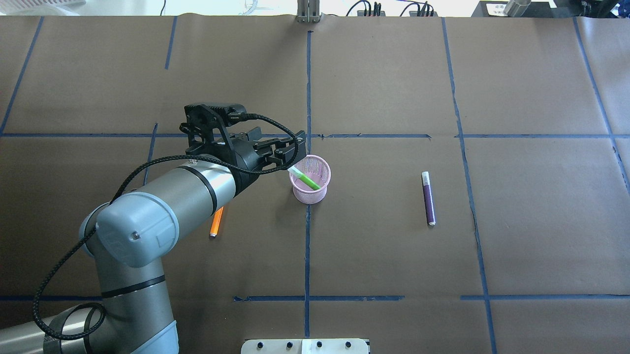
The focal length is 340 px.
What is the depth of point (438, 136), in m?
0.90
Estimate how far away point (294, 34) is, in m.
1.02
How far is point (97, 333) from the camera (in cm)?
41.0
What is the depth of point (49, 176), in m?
0.85
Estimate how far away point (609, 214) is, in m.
0.83
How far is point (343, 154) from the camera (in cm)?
88.2
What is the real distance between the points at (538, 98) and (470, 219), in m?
0.42
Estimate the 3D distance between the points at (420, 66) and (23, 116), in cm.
107.5
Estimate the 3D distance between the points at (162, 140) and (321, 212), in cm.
45.3
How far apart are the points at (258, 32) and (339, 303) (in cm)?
78.7
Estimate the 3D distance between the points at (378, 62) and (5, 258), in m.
1.03
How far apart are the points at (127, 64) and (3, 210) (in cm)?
47.6
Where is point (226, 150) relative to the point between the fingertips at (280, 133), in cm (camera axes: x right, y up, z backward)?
-5.3, -4.1, 16.2
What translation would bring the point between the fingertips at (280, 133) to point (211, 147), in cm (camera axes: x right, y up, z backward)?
-7.5, -3.7, 15.5
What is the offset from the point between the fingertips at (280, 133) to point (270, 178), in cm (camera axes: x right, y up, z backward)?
-5.1, -7.9, -24.6
